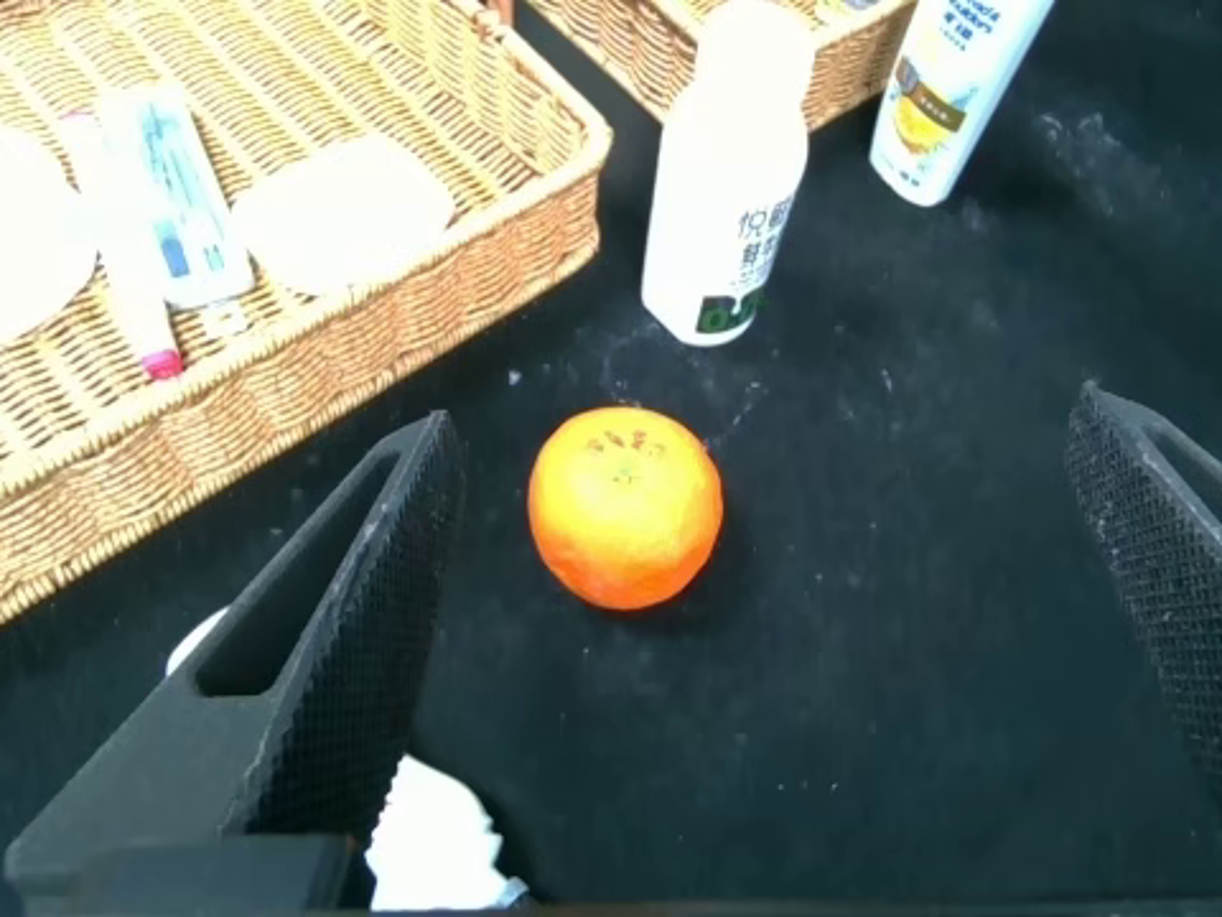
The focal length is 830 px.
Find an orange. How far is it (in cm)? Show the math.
Position in the image: (625, 497)
Endpoints: (625, 408), (625, 610)
Apparent size = 610 - 408 = 202 px
Actual size ~ 7.3 cm
Distance from the camera = focal length * actual size / apparent size = 830 * 7.3 / 202 = 30.0 cm
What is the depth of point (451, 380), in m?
0.370
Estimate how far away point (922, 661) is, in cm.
33.8
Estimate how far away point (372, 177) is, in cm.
38.6
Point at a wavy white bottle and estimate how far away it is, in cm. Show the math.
Position in the image: (731, 156)
Endpoints: (660, 159), (794, 186)
Apparent size = sqrt((794 - 660)**2 + (186 - 159)**2) = 137 px
Actual size ~ 5.5 cm
Distance from the camera = focal length * actual size / apparent size = 830 * 5.5 / 137 = 33.3 cm
